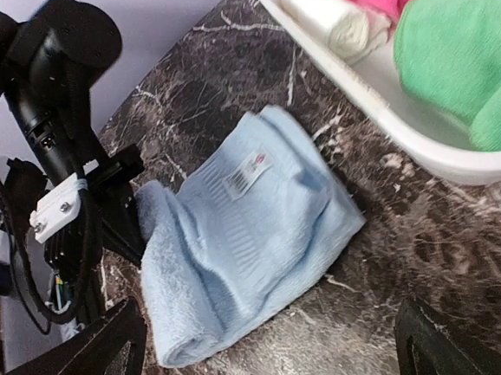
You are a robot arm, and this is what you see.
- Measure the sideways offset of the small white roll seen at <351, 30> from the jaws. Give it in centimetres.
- 7.1 centimetres right
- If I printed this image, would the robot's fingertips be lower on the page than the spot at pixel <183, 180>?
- yes
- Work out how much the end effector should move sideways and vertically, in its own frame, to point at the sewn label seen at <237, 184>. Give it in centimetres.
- 2.8 centimetres left, then 3.5 centimetres down
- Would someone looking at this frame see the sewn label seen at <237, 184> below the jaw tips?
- no
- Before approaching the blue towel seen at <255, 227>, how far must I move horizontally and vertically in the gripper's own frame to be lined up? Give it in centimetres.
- 1.2 centimetres left, then 4.9 centimetres down
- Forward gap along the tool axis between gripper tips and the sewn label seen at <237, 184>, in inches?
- 6.4 inches
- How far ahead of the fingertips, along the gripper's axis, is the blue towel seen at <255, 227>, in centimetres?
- 11.9 centimetres
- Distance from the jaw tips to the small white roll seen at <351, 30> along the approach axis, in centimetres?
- 20.2 centimetres
